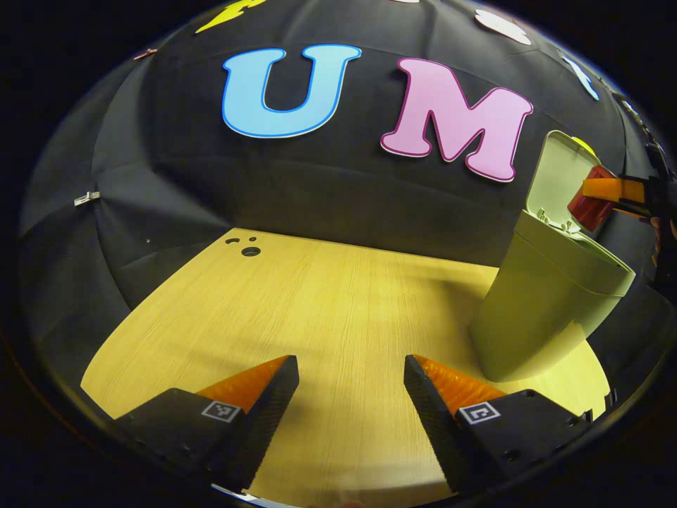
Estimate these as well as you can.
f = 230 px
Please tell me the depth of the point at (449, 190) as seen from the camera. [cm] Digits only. 49.5
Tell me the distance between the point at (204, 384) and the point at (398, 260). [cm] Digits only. 57.5
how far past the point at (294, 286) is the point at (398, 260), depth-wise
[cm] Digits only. 15.3
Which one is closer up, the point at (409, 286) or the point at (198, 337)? point at (198, 337)
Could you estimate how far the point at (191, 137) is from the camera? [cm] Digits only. 44.7
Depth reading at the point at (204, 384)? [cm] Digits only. 22.8
